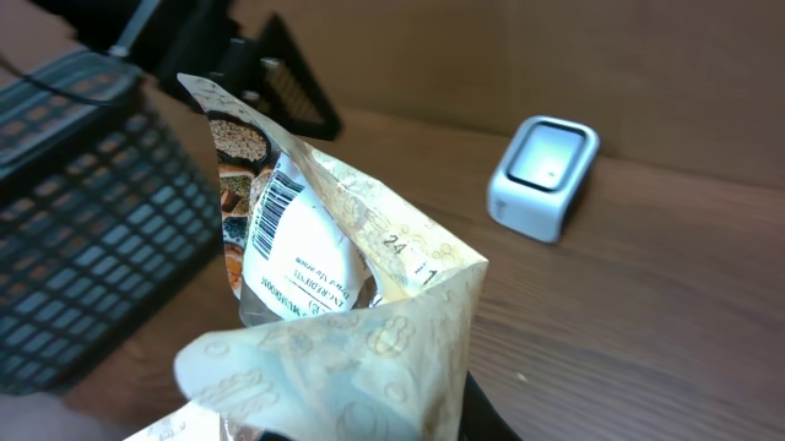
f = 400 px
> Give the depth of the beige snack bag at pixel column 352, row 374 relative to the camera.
Maybe 6.0 centimeters.
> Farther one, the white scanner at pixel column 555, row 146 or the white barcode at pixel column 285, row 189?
The white scanner sits farther back.
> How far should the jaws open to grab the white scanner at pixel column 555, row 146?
Best guess: 9.3 centimeters.
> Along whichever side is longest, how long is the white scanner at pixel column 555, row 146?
close to 13.9 centimeters
